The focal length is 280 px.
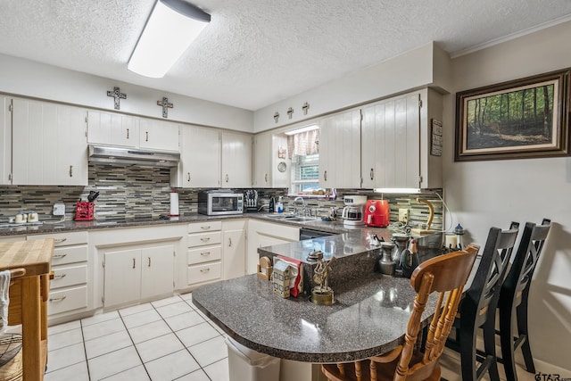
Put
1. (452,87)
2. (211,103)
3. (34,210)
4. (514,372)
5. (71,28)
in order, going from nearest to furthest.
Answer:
1. (514,372)
2. (71,28)
3. (452,87)
4. (34,210)
5. (211,103)

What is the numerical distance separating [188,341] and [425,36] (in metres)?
3.10

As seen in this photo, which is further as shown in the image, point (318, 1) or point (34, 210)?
point (34, 210)

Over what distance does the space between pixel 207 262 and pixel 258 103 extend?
225 centimetres

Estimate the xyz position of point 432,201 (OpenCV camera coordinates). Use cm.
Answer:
(135, 10, 257)

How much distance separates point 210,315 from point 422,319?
0.84m

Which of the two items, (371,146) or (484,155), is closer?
(484,155)

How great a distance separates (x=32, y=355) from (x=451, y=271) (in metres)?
1.45

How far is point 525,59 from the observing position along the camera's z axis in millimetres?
2078

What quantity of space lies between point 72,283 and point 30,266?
2175mm

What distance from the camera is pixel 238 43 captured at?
2271mm

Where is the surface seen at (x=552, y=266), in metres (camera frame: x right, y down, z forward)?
(1.88, 0.53, 1.96)

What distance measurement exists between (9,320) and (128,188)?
2.82m

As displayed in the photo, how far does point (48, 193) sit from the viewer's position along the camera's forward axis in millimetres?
3006

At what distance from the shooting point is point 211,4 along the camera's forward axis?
70.8 inches

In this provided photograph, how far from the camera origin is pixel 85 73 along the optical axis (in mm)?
2895

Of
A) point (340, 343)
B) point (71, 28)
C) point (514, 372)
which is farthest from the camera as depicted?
point (71, 28)

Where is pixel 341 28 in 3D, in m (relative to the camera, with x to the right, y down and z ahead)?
(0.41, -1.20, 2.07)

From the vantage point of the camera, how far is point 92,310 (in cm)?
277

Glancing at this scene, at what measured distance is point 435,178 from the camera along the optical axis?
2439 mm

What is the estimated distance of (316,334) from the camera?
97cm

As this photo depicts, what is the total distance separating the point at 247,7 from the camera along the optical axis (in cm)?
183
